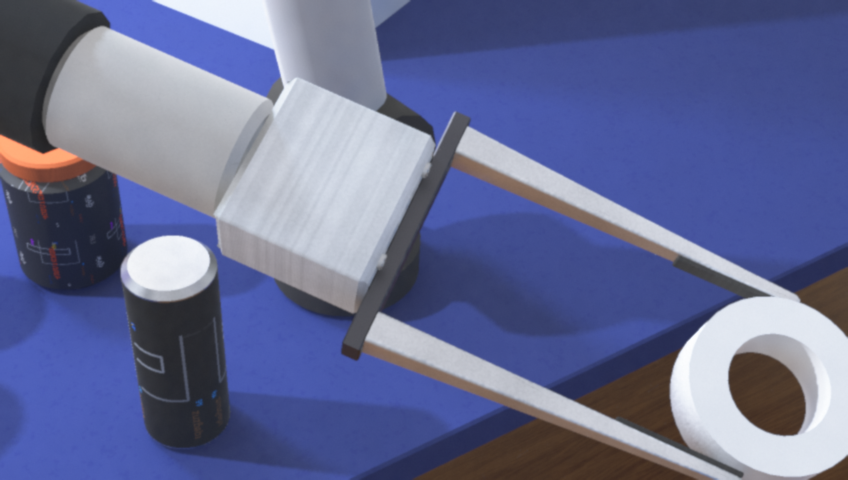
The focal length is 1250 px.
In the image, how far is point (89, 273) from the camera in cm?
85.1

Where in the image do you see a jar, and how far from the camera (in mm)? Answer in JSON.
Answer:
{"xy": [62, 216], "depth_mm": 812}

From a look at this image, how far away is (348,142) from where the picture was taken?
38.5 cm

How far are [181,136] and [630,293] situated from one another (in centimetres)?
56.0

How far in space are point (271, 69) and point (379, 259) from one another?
2.392ft

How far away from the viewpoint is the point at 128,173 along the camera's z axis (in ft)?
1.27

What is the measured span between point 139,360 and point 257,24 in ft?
1.49

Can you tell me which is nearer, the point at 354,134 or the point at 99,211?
the point at 354,134

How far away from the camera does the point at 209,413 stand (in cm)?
74.7

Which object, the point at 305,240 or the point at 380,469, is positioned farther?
the point at 380,469

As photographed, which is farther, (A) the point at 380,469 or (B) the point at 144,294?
(A) the point at 380,469

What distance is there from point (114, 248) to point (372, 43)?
0.25m

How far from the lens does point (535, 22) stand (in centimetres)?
115.3

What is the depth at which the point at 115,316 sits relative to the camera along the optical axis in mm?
845

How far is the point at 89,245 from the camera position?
0.84m

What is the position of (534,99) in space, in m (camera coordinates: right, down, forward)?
(0.094, -0.119, 1.060)

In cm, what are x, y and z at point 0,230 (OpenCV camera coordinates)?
(-30.8, -0.7, 90.5)

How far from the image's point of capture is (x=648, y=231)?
396mm
